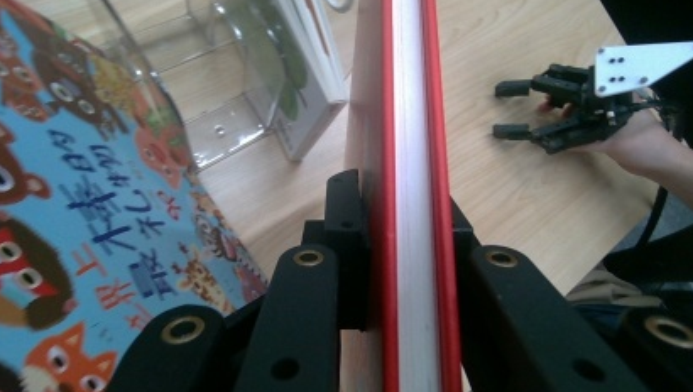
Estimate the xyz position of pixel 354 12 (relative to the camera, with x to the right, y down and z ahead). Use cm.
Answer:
(0.9, -21.4, 42.6)

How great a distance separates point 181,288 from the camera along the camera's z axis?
0.650 ft

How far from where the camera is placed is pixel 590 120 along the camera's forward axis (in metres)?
0.396

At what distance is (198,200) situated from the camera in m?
0.296

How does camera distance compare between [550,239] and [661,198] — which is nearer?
[550,239]

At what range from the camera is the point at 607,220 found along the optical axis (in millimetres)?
491

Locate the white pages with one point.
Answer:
(408, 163)

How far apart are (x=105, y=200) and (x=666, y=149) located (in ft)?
1.719

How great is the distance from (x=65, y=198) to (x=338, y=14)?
1.159ft

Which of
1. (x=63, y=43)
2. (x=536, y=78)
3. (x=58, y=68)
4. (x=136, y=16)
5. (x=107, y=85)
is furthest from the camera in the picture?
(x=536, y=78)

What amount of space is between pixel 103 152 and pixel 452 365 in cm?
21.9

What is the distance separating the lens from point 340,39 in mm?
412

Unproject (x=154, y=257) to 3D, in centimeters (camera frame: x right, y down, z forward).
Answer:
(-10.1, 3.2, 19.2)

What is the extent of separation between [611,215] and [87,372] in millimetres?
582

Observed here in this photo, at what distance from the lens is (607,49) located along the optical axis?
358 millimetres

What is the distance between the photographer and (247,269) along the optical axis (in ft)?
0.990

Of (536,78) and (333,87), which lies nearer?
(333,87)

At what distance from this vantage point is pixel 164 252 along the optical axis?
203mm
